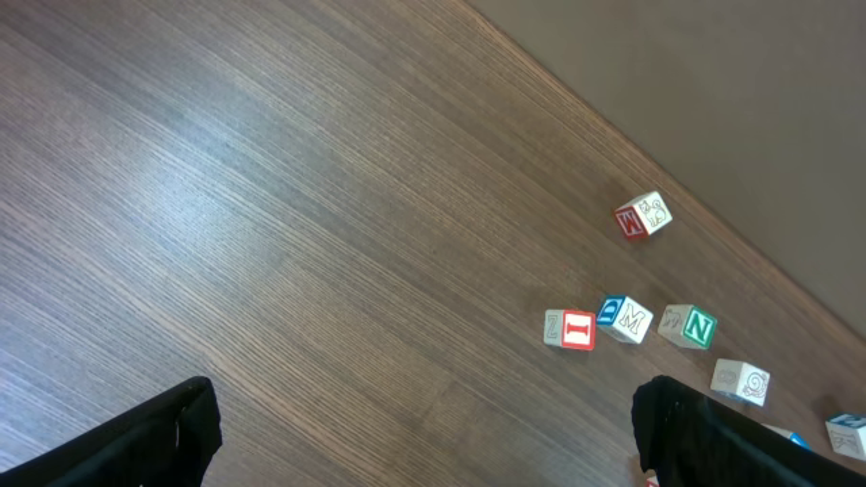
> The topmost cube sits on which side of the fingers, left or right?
right
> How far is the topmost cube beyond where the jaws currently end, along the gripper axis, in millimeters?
286
